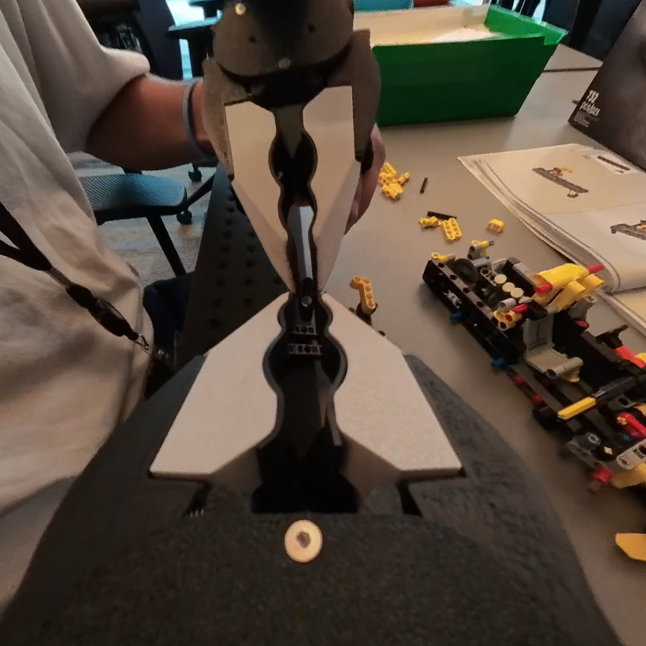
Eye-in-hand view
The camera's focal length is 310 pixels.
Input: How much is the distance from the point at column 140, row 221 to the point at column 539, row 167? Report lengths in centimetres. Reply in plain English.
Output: Measured point to point, the point at column 140, row 221 and the point at column 539, row 167 are 164.7 centimetres apart.
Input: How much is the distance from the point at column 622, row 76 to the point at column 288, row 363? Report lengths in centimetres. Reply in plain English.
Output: Measured point to point, the point at column 622, row 76 and the point at column 288, row 363 are 59.5 centimetres apart.
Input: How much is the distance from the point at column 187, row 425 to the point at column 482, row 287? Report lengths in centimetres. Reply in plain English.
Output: Measured point to point, the point at column 187, row 425 and the point at column 482, row 287 are 26.3 centimetres apart.
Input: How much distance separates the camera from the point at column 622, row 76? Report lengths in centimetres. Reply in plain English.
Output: From the lens, the point at column 622, row 76 is about 43.7 centimetres away.
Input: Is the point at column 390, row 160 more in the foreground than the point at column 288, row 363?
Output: No
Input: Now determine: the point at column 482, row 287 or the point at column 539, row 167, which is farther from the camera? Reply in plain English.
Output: As for the point at column 482, row 287 and the point at column 539, row 167, the farther away is the point at column 539, row 167.
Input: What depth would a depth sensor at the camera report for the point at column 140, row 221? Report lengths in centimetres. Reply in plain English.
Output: Looking through the camera, the point at column 140, row 221 is about 151.1 centimetres away.
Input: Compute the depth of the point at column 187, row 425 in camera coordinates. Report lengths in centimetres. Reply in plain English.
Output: From where the picture was taken, the point at column 187, row 425 is about 7.2 centimetres away.
